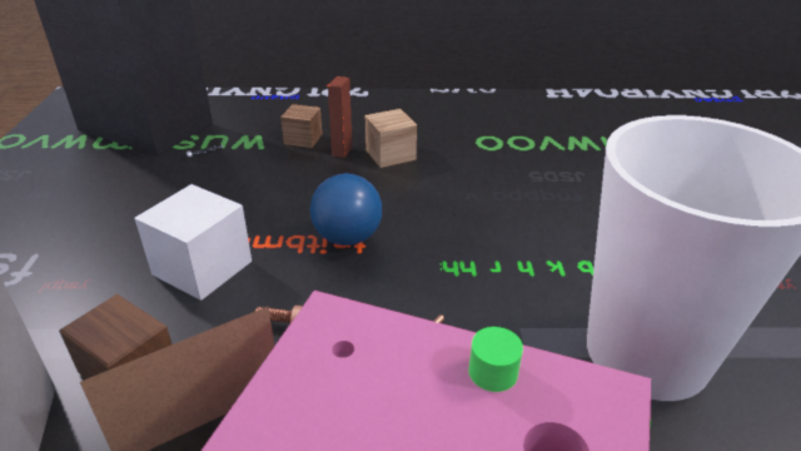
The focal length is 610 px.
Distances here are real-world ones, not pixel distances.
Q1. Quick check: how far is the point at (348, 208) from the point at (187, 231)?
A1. approximately 8.0 cm

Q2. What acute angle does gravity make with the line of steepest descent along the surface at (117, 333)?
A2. approximately 90 degrees

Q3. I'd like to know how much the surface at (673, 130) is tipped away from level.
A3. approximately 83 degrees

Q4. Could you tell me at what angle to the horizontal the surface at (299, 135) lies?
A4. approximately 90 degrees

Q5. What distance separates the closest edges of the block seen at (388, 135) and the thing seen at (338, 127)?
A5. approximately 1.0 cm

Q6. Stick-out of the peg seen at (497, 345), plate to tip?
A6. approximately 1.3 cm

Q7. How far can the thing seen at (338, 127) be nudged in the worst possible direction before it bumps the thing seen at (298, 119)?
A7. approximately 1.8 cm

